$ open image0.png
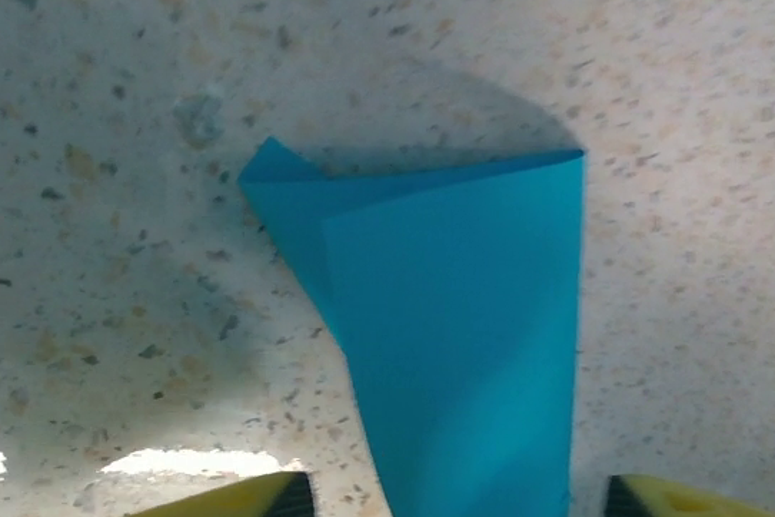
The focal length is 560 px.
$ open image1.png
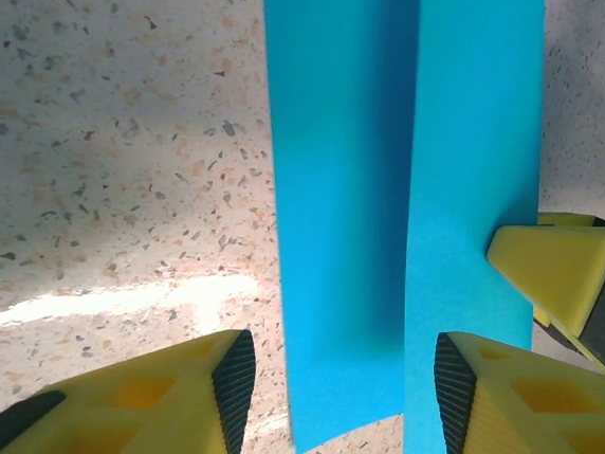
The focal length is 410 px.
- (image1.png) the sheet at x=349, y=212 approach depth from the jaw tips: 0.070 m
